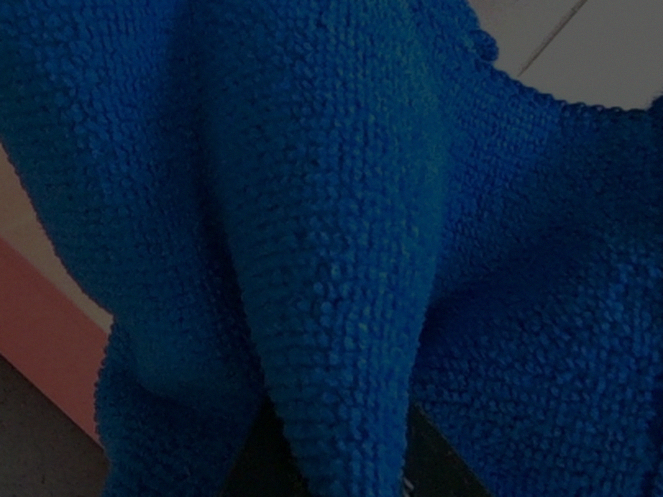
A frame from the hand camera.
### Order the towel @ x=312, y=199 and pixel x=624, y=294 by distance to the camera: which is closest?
The towel @ x=312, y=199

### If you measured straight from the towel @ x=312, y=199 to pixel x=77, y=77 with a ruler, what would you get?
Approximately 3.4 cm

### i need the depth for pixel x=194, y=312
Approximately 8.9 cm

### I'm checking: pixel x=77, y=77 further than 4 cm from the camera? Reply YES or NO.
YES

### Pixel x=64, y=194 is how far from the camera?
Approximately 8.3 cm

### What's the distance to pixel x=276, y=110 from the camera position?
Approximately 8.1 cm

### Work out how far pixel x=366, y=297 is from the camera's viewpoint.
Approximately 7.4 cm

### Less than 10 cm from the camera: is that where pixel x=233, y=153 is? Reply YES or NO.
YES

